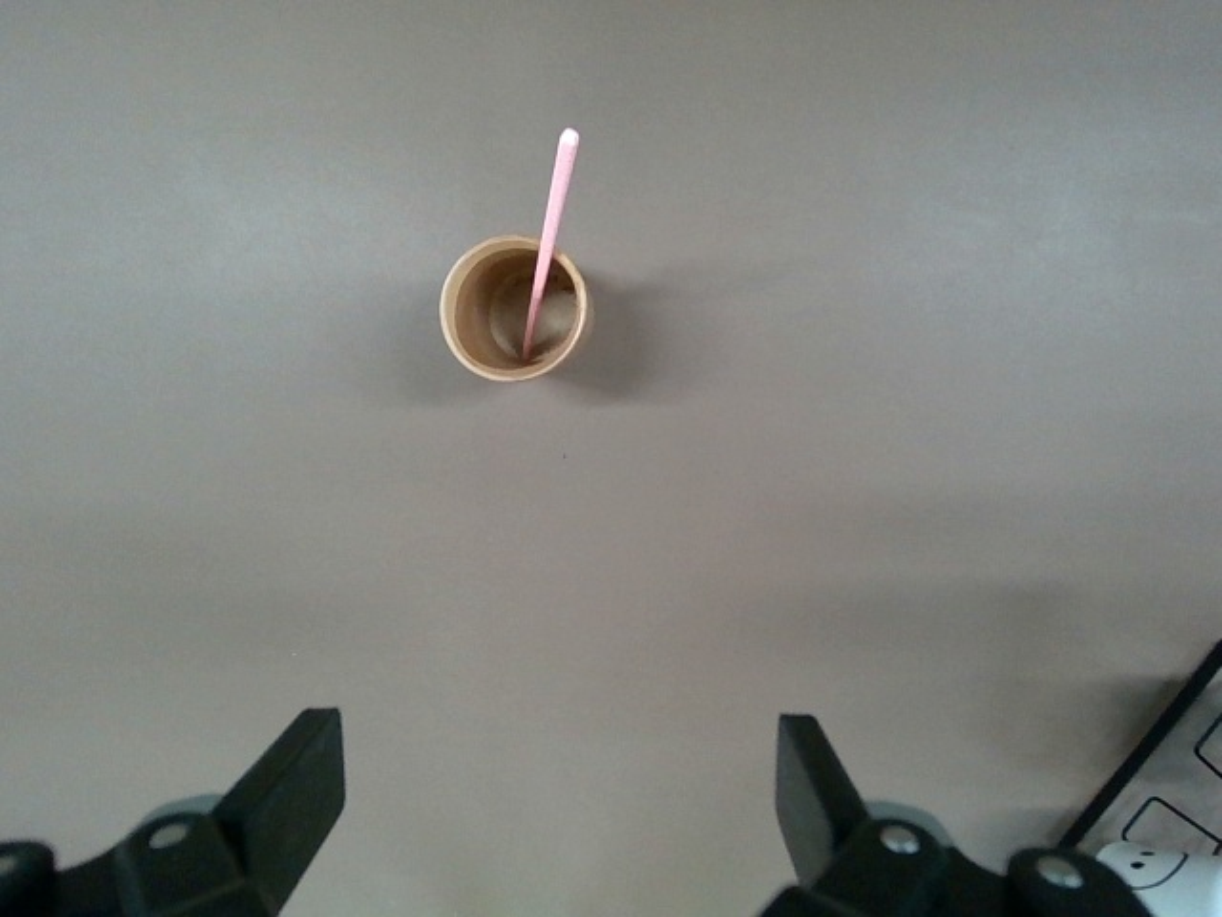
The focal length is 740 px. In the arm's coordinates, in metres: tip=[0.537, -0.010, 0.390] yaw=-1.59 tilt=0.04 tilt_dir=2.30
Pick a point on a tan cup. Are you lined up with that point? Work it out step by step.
Tan cup: at (485, 316)
Spot straight below the gripper: (611, 466)
Offset right in the picture: about -0.084 m
Offset up in the picture: about 0.109 m
Picture right, in the arm's axes = (cos(yaw), sin(yaw)) = (cos(-1.59), sin(-1.59)) = (-0.019, -1.000)
Picture up, in the arm's axes = (-sin(yaw), cos(yaw)) = (1.000, -0.019)
Move = offset right * picture right + offset up * picture up = -0.084 * (-0.019, -1.000) + 0.109 * (1.000, -0.019) = (0.111, 0.082) m
Target = tip + move = (0.537, -0.010) + (0.111, 0.082) = (0.648, 0.072) m
Length of the move = sqrt(0.111^2 + 0.082^2) = 0.138 m
Lined up (within 0.02 m)? 0.138 >= 0.02, so no
